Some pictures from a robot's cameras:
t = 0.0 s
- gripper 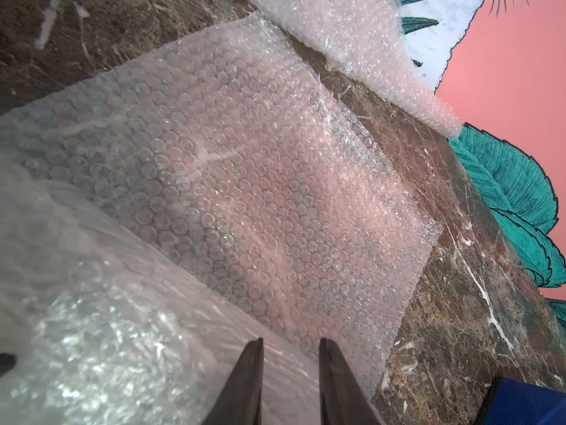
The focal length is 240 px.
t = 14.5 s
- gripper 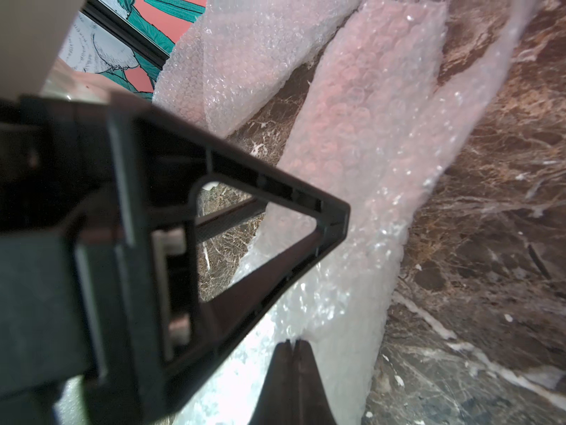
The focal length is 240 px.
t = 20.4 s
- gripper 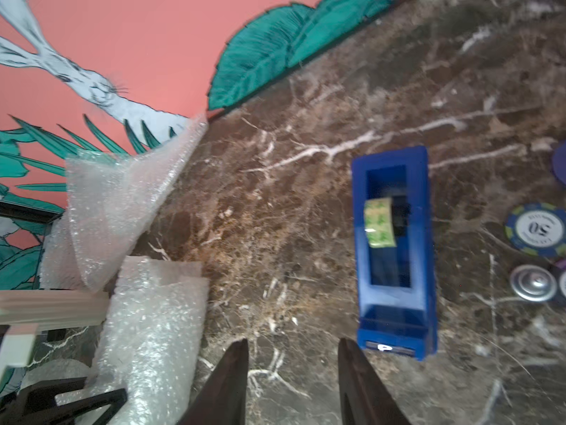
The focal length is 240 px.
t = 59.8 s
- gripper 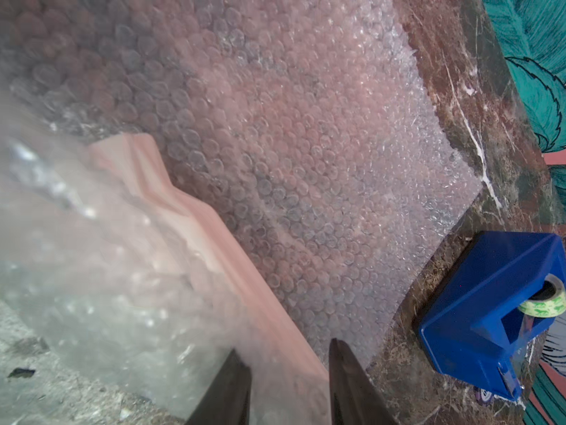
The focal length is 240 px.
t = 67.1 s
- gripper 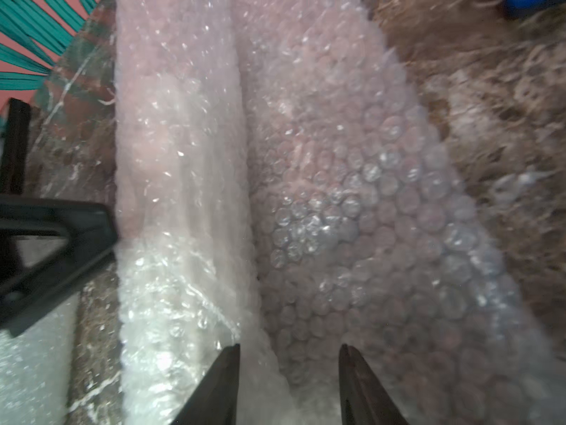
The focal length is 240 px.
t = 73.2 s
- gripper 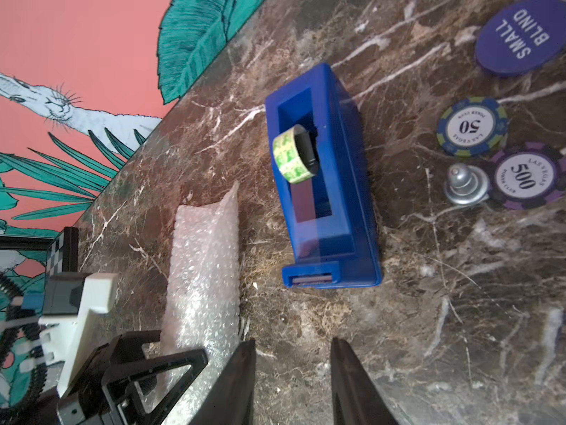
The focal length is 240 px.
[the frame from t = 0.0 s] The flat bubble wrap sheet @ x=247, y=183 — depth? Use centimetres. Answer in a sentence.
The depth is 19 cm.
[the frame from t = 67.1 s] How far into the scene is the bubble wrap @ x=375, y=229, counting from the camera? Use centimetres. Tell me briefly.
11 cm or so.
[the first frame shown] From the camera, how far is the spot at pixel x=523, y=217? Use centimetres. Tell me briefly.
38 cm or so.
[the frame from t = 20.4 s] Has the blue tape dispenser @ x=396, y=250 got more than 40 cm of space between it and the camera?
No
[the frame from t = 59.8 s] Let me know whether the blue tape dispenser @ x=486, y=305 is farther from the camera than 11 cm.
Yes
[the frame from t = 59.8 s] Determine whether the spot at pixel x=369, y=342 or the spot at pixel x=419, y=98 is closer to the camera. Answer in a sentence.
It's the spot at pixel x=369, y=342.
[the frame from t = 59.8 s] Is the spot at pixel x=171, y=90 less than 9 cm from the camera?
No
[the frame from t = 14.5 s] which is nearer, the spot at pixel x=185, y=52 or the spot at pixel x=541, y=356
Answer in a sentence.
The spot at pixel x=541, y=356 is nearer.
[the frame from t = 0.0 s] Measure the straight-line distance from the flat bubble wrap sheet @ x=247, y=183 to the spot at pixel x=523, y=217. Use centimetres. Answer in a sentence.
It comes to 46 cm.
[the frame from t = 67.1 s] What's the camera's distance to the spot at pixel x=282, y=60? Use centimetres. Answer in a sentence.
It's about 16 cm away.
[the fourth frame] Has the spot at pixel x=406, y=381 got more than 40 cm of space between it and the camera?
No
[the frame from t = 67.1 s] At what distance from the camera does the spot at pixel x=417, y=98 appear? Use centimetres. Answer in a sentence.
The camera is 11 cm from the spot at pixel x=417, y=98.
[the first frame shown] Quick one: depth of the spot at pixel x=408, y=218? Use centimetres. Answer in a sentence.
It's 28 cm away.
